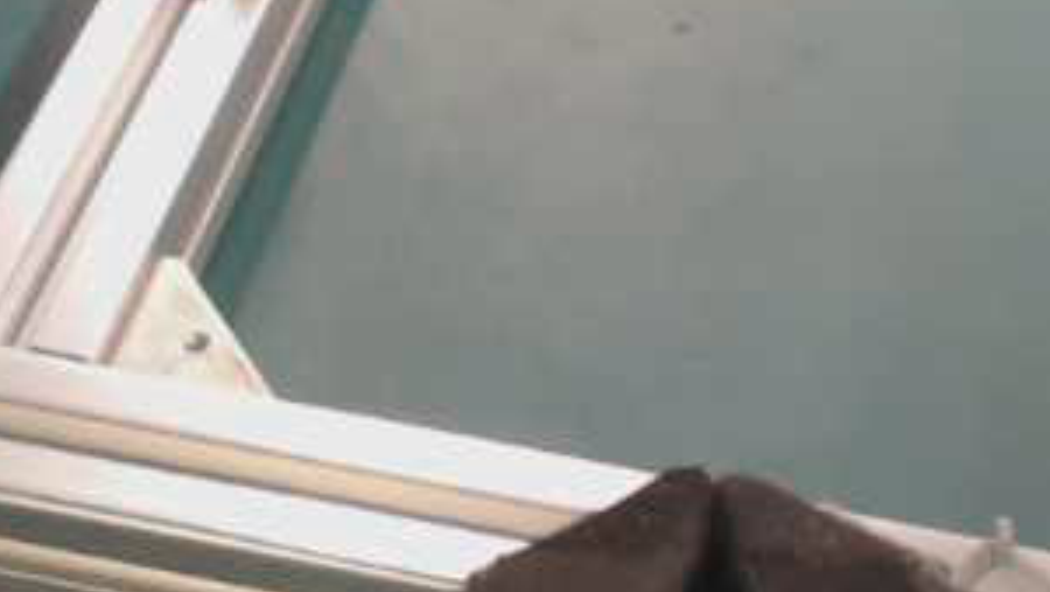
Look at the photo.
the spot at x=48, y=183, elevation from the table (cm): 2.6
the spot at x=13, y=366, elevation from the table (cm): 2.7
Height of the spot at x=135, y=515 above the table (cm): 2.5
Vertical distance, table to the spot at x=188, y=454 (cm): 2.2
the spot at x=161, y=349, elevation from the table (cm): 1.8
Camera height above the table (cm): 29.3
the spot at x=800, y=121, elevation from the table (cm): 0.0
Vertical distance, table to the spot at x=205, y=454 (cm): 2.2
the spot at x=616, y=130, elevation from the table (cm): 0.0
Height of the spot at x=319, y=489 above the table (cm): 1.9
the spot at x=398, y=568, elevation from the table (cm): 2.4
